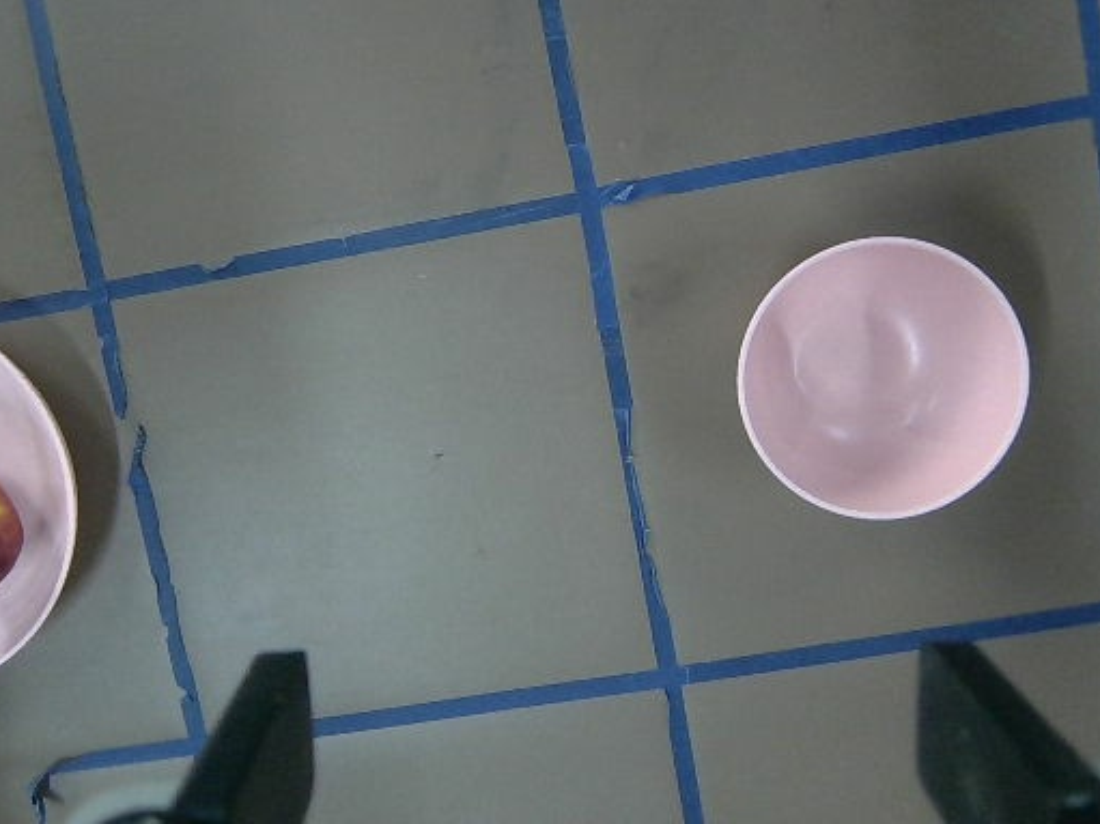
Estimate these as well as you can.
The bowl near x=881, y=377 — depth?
About 0.455 metres.
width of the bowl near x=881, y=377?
It measures about 0.116 metres.
